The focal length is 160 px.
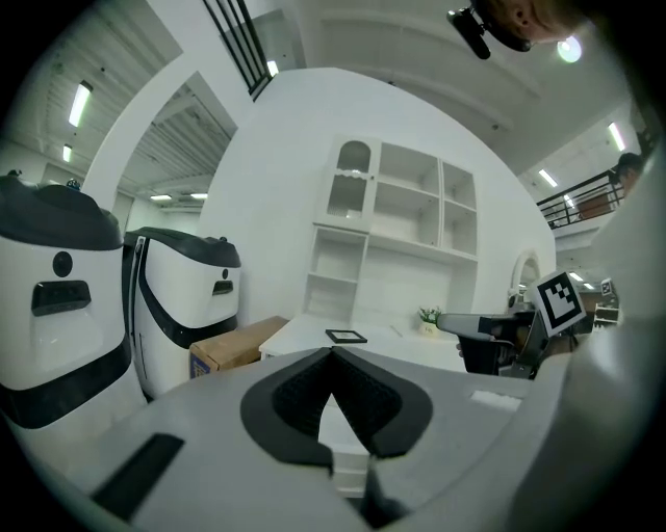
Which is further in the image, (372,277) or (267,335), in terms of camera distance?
(372,277)

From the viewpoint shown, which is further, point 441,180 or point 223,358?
point 441,180

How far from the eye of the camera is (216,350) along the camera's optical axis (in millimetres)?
434

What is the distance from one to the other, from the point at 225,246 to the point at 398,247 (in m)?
0.981

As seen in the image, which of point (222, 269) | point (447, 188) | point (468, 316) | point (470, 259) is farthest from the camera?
point (447, 188)

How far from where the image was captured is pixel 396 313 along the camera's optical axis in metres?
0.991

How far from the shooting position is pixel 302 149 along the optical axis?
113.4 centimetres

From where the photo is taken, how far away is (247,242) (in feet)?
3.638

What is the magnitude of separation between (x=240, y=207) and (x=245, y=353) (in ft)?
3.683

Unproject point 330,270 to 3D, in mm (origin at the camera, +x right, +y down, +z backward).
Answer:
(-17, 27, -1042)

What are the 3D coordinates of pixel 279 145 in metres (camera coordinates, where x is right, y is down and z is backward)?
(-0.478, -1.082, -1.159)

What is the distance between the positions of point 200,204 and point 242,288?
13.093ft

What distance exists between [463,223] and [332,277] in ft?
3.268

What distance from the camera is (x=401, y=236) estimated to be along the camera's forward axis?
40.60 inches

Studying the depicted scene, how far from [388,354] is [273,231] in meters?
1.049

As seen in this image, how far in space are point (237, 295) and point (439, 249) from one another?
1231 millimetres

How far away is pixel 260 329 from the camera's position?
723 mm

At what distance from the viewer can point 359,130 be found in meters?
1.114

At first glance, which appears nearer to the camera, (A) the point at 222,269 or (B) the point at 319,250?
(A) the point at 222,269

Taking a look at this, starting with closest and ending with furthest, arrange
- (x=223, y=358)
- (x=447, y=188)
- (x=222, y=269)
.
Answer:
(x=223, y=358) < (x=222, y=269) < (x=447, y=188)

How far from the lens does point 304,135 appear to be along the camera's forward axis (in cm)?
114.8

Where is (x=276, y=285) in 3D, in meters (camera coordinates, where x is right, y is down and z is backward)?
(-0.399, 0.131, -1.064)

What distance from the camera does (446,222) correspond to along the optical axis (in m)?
1.012
